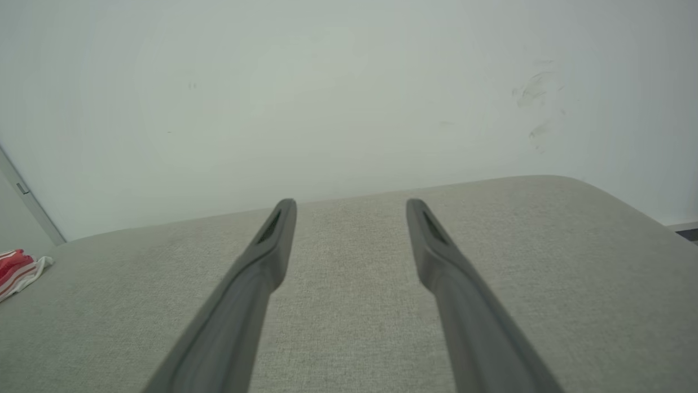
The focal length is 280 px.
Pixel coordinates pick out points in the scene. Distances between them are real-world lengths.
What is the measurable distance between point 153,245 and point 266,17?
49.4cm

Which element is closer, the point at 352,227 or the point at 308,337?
the point at 308,337

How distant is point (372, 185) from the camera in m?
0.69

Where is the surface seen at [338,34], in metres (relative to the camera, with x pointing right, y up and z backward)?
(-0.023, 0.334, -0.556)

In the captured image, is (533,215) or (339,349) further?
(533,215)

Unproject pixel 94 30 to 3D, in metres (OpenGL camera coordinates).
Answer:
(-0.578, 0.377, -0.575)

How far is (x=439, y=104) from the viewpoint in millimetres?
602

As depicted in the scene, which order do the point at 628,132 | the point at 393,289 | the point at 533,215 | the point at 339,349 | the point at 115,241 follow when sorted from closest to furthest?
the point at 339,349 → the point at 393,289 → the point at 533,215 → the point at 115,241 → the point at 628,132

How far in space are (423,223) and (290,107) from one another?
596mm

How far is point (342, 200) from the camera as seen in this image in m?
0.51

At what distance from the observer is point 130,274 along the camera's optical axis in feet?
1.28

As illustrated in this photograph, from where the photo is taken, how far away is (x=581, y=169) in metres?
0.64

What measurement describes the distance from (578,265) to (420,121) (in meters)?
0.42

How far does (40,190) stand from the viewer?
777mm

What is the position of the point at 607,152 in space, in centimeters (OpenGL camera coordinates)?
(60.2, 10.3, -62.1)

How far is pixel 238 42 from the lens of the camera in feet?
1.88

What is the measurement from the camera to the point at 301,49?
1.878 ft

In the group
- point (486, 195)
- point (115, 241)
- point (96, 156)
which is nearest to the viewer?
point (486, 195)

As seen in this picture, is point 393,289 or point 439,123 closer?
point 393,289

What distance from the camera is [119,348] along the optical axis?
274 mm

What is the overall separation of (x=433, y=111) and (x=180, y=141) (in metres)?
0.62

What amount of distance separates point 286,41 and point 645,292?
2.178 feet

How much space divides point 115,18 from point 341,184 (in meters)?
0.63
